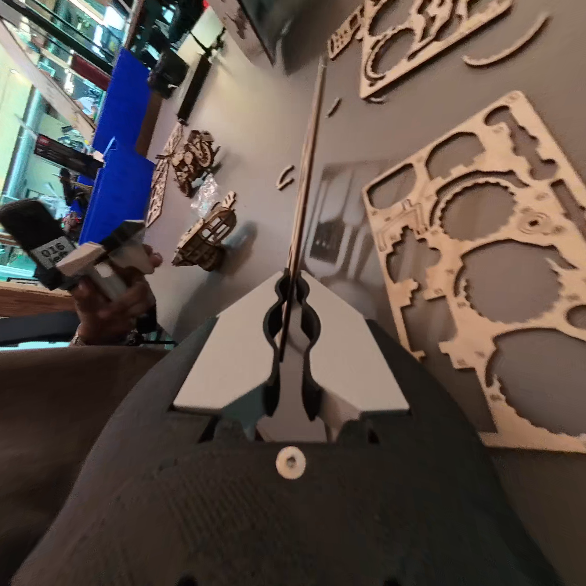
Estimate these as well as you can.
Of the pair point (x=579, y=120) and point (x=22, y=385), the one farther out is point (x=22, y=385).
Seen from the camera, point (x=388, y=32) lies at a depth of 0.191 meters.
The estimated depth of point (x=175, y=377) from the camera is 0.072 meters.
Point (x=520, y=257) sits 0.115 meters from the camera.
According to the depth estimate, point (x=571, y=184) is 0.106 meters from the camera.
